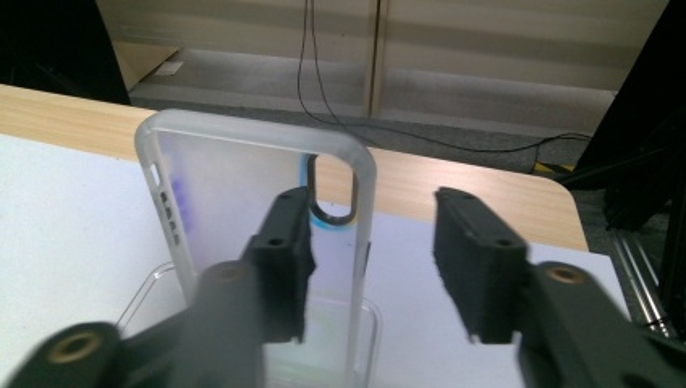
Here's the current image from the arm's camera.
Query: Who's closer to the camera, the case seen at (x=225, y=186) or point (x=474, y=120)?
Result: The case seen at (x=225, y=186)
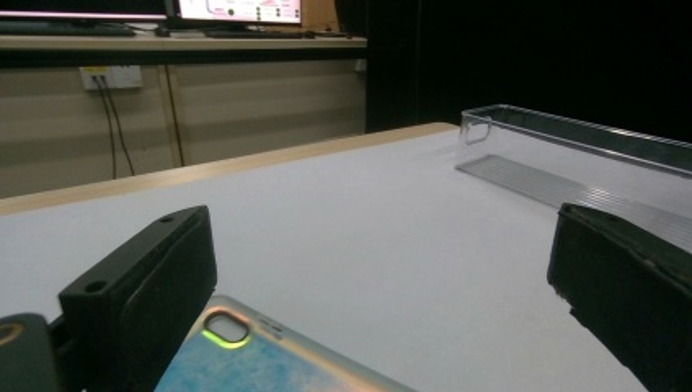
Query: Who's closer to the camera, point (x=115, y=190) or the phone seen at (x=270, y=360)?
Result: The phone seen at (x=270, y=360)
